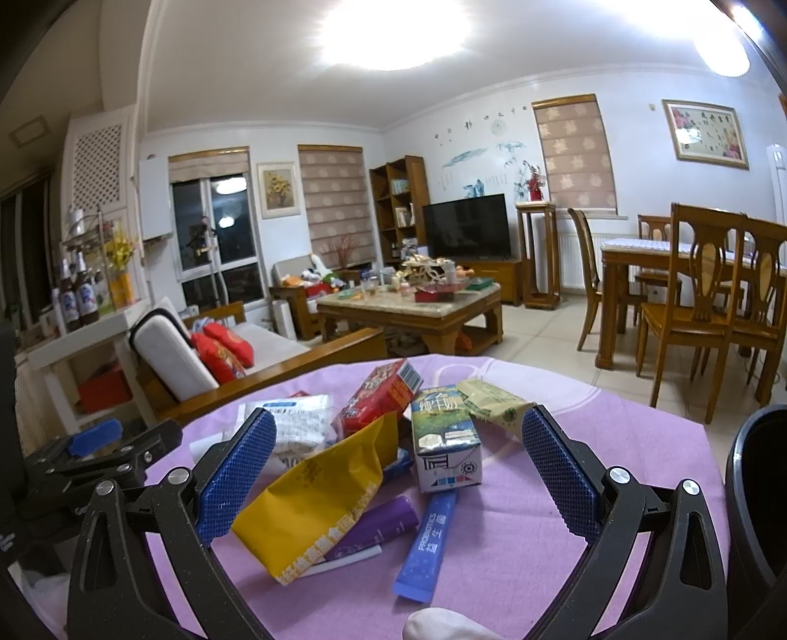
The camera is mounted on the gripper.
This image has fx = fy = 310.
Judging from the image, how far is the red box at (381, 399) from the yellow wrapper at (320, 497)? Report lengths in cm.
I get 10.9 cm.
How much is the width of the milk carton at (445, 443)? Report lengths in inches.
Looks like 1.8 in.
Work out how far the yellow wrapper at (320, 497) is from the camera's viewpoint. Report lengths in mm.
About 177 mm.
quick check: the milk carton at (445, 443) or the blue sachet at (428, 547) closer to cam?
The blue sachet is nearer.
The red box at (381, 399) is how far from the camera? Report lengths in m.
Close to 0.266 m.
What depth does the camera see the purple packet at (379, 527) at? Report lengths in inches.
I'd say 6.9 in.
